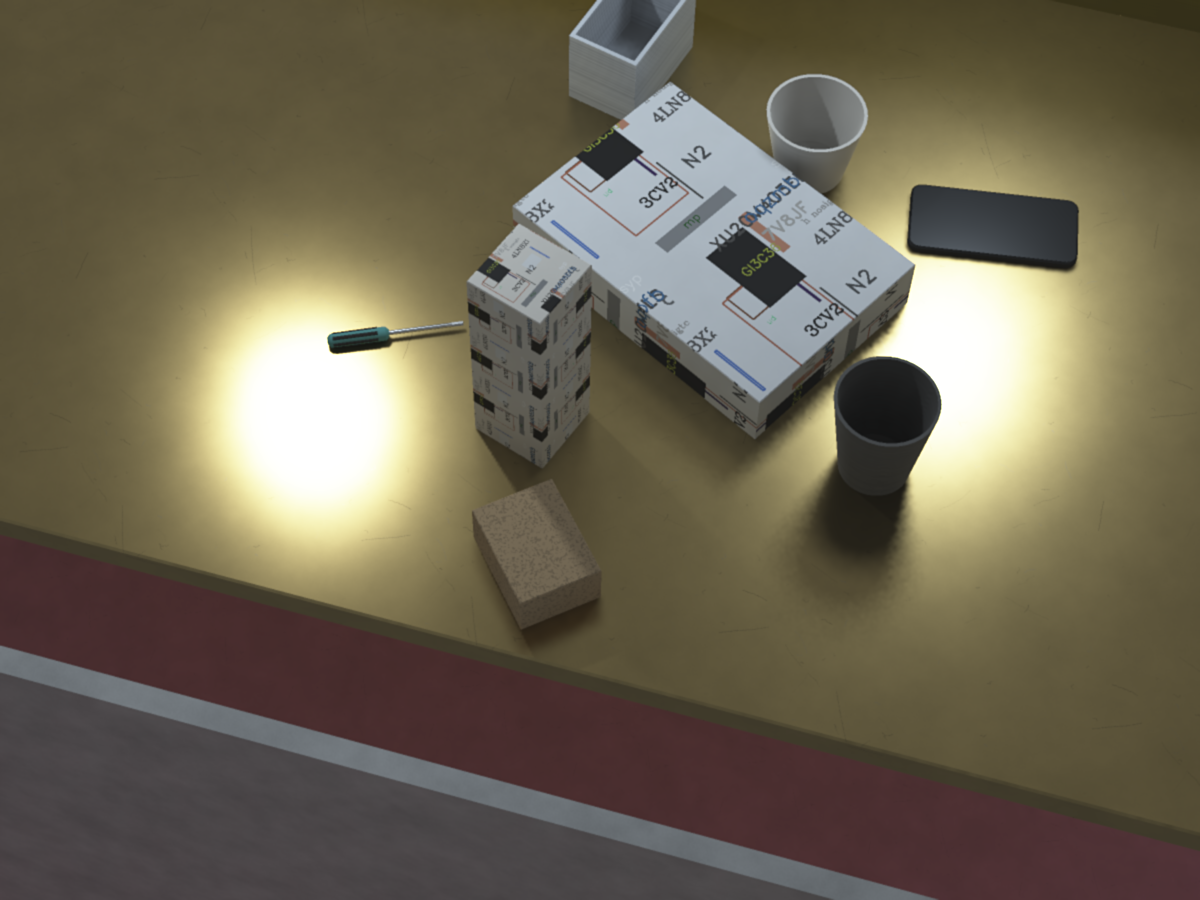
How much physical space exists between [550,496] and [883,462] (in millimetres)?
270

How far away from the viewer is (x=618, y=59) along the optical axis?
6.781 ft

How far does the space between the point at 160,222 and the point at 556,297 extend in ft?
1.558

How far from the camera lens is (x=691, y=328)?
6.368 ft

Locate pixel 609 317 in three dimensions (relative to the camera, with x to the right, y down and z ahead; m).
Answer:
(0.008, -0.115, 2.007)

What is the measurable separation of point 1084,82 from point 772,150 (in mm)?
320

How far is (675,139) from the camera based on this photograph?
2.048 m

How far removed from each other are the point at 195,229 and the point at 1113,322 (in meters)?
0.817

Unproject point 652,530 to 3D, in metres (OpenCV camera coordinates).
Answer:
(0.043, 0.066, 1.903)

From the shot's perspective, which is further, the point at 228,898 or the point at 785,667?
the point at 228,898

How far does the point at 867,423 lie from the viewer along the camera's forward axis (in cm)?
193.9

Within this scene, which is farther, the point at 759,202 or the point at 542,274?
the point at 759,202

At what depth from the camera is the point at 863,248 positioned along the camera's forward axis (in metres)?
1.987

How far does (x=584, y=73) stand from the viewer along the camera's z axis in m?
2.109

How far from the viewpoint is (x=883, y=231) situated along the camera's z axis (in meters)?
2.070

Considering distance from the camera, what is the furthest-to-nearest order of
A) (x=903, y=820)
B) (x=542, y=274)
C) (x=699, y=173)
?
(x=903, y=820)
(x=699, y=173)
(x=542, y=274)

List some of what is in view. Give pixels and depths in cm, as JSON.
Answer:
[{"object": "cup", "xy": [816, 127], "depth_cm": 210.6}, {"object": "box", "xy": [718, 257], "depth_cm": 198.0}]

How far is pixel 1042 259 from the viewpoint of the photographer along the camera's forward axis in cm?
204.5
